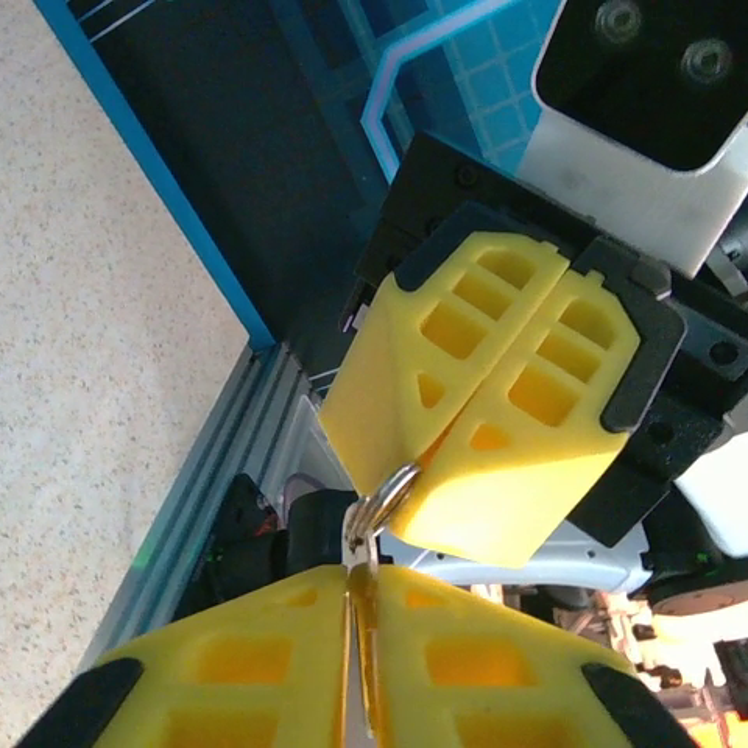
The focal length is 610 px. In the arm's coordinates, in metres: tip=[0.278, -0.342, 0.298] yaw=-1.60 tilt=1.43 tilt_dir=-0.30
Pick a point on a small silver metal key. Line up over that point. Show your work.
Small silver metal key: at (384, 496)
Where the gripper would land: left of the image
Offset right in the image ≈ -0.010 m, ignoring height (the point only appears right of the landing spot because of the viewpoint)
Offset up in the image ≈ 0.009 m
Image right, in the arm's axes = (cos(yaw), sin(yaw)) = (cos(-1.60), sin(-1.60)) = (-0.029, -1.000)
Image up, in the arm's axes = (-sin(yaw), cos(yaw)) = (1.000, -0.029)
Move = offset right × image right + offset up × image up = -0.010 × (-0.029, -1.000) + 0.009 × (1.000, -0.029) = (0.009, 0.010) m
Target = tip + move = (0.278, -0.342) + (0.009, 0.010) = (0.287, -0.332) m
Length of the move = √(0.009² + 0.010²) = 0.013 m
Lined up already (within 0.02 m)? 0.013 < 0.02, so yes
